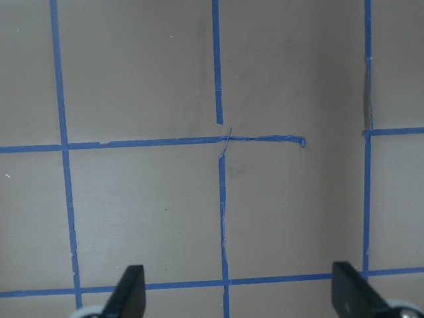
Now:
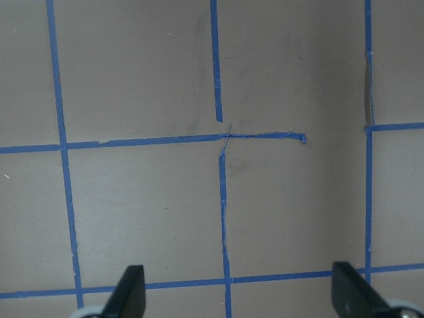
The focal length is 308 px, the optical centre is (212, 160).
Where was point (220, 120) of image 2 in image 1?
[221, 123]
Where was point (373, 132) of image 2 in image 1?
[372, 137]
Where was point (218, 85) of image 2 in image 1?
[219, 87]
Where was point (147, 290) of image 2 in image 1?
[147, 291]
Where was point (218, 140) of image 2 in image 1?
[218, 143]
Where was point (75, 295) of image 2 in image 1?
[73, 295]
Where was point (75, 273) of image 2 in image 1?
[74, 273]
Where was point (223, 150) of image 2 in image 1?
[223, 153]
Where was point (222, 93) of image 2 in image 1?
[222, 96]
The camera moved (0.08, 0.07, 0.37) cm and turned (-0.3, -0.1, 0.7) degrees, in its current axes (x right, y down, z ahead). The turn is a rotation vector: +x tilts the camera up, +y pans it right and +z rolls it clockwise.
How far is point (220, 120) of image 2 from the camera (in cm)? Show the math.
In image 1: (221, 123)
Lens distortion: small
Without the rotation = (221, 123) rotated by (0.3, 0.1, -0.7) degrees = (221, 121)
Disparity in x = 221 − 220 = 1 px, too small to triangulate
Estimated depth ≈ 48.3 cm
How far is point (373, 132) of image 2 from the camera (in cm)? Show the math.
In image 1: (372, 137)
Lens distortion: small
Without the rotation = (372, 137) rotated by (0.3, 0.1, -0.7) degrees = (372, 133)
Disparity in x = 372 − 373 = -1 px, too small to triangulate
Estimated depth ≈ 49.2 cm
